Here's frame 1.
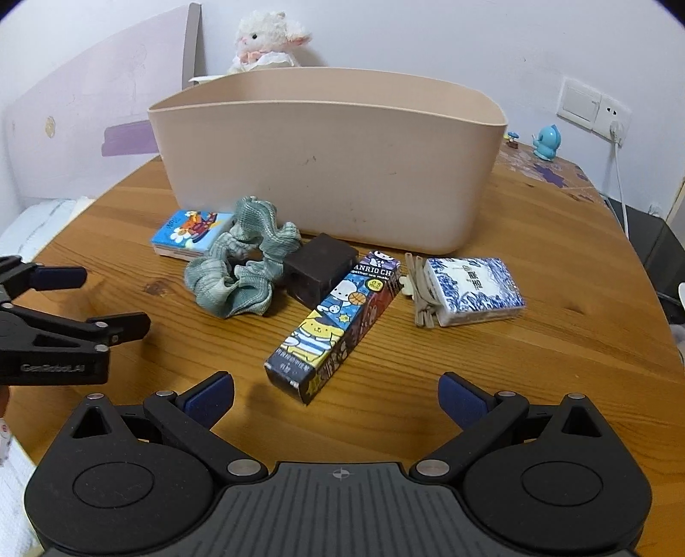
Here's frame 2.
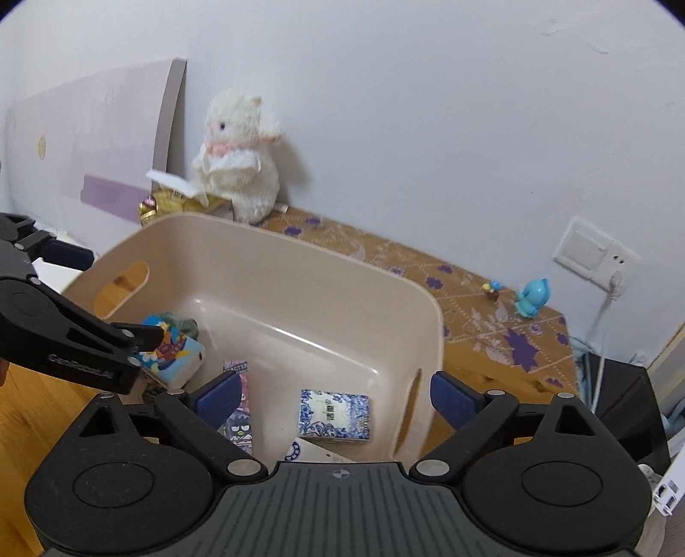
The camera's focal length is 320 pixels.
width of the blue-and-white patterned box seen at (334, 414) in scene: 6.4 centimeters
